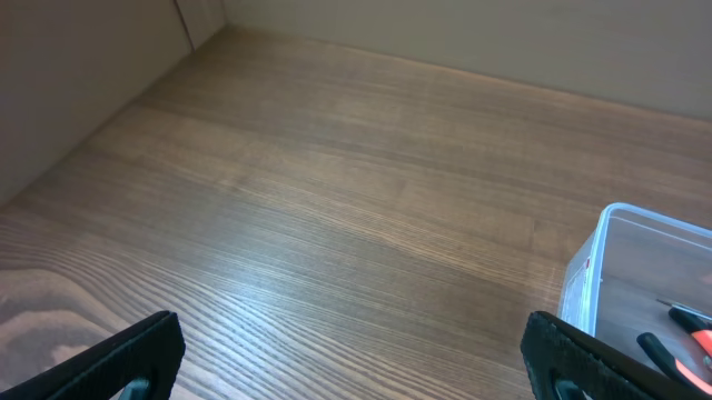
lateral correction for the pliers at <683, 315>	right
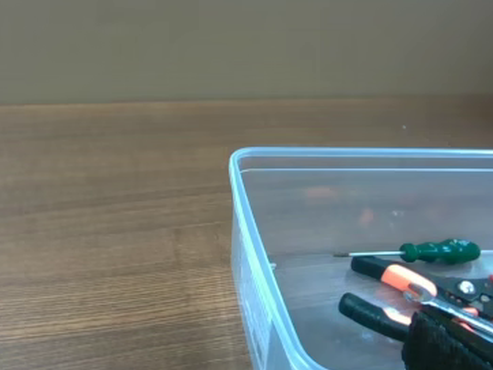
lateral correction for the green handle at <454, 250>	right
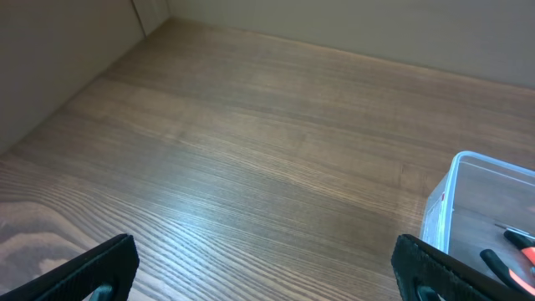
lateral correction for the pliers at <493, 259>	right
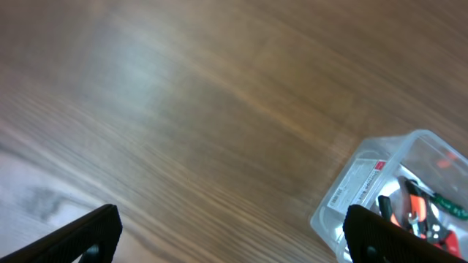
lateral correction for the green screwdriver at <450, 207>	right
